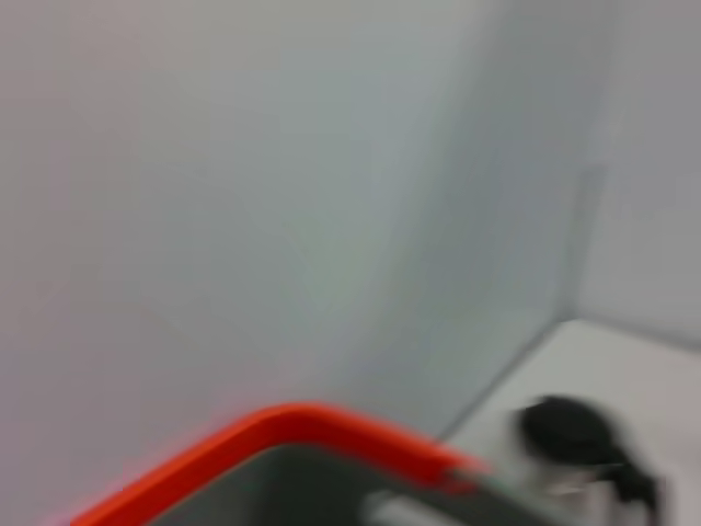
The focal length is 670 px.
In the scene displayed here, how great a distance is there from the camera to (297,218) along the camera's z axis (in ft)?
1.427

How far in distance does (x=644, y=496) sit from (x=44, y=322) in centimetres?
40.8

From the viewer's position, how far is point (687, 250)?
0.794m

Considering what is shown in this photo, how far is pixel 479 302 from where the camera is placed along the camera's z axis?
710 mm

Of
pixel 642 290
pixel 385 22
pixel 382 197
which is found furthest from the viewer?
pixel 642 290

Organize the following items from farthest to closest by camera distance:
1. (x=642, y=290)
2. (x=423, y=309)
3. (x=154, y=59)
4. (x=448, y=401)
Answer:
(x=642, y=290) → (x=448, y=401) → (x=423, y=309) → (x=154, y=59)

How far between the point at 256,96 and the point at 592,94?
53.9cm

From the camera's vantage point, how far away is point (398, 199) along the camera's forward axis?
53.3cm

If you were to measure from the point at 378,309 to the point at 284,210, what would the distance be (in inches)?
6.47

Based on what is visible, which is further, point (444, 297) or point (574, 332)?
point (574, 332)

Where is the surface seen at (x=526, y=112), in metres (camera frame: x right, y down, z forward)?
(0.185, -0.158, 0.680)

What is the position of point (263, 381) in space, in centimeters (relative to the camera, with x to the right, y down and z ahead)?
(-5.4, 7.8, 45.2)

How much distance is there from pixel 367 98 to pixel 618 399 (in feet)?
1.618

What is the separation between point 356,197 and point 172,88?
0.186 meters

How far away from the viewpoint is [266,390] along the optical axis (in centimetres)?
45.7

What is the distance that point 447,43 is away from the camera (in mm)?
524

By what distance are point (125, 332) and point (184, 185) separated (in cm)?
8.2

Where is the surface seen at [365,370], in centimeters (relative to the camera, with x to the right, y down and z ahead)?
(1.9, 8.8, 56.5)

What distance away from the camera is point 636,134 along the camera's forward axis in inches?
30.41

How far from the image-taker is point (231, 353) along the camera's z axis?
41.8cm

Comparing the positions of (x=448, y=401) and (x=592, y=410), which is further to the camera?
(x=448, y=401)

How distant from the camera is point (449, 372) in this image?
2.285ft
